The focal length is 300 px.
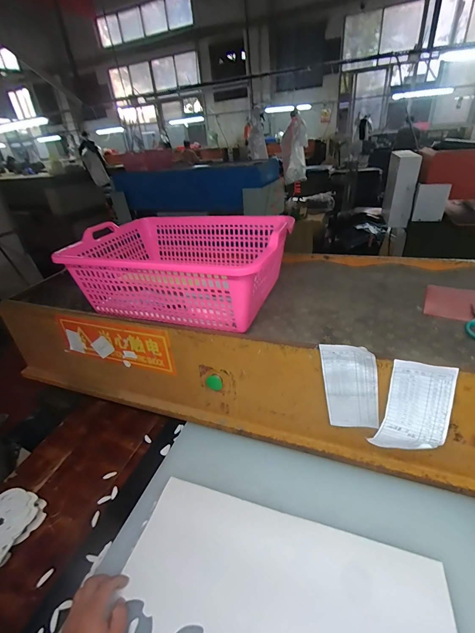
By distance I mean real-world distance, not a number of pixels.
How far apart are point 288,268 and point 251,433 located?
0.499 metres

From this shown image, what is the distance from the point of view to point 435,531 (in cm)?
57.1

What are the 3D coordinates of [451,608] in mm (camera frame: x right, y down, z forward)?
(343, 469, 486)

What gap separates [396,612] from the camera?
486mm

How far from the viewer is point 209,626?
0.508 meters

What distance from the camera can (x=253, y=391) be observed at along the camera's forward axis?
27.05 inches

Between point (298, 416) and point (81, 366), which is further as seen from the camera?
point (81, 366)

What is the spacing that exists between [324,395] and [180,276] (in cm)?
37.3

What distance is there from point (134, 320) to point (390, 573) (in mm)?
691

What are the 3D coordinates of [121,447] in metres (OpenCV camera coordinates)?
(-0.326, 0.368, 0.849)

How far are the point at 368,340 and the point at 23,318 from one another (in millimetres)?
947

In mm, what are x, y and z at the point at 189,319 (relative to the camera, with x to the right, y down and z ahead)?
(-107, 6, 678)

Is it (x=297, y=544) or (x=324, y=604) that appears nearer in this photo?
(x=324, y=604)

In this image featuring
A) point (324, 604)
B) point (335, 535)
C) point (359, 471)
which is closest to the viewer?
point (324, 604)

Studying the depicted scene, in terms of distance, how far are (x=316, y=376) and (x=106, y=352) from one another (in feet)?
1.815

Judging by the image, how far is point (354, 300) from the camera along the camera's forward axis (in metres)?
0.750

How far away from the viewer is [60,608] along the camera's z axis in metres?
0.562

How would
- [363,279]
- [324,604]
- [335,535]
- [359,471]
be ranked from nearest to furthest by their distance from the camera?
[324,604], [335,535], [359,471], [363,279]

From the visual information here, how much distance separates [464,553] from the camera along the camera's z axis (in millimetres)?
540

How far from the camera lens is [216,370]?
69.5cm

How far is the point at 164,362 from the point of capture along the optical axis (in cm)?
75.2

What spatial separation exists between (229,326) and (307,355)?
0.583 feet
